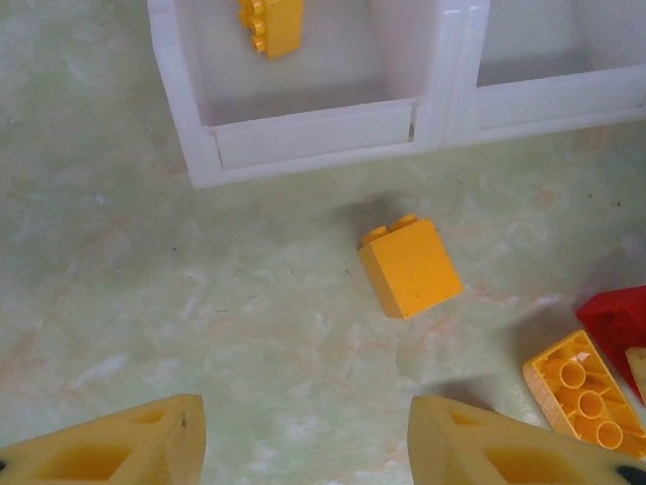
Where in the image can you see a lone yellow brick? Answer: 410,266
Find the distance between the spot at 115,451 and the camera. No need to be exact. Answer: Roughly 7 centimetres.
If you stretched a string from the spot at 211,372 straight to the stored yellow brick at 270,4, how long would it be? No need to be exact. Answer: Estimated: 18 centimetres.
